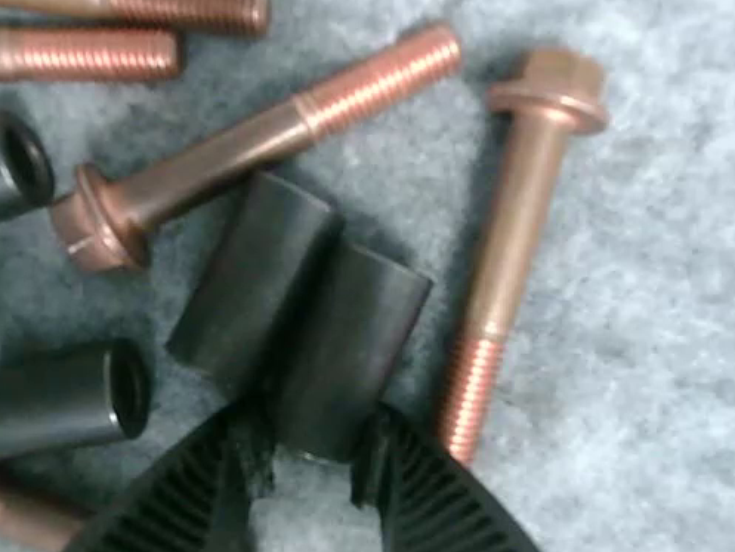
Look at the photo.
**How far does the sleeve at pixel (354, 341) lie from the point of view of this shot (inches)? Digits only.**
4.5

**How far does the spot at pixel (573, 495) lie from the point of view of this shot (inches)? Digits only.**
5.2

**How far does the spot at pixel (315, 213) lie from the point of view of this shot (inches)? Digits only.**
4.4

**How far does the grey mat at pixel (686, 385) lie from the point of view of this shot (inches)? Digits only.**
5.1

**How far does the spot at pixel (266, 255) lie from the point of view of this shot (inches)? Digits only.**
4.4

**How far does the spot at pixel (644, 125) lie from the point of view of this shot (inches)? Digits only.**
5.0

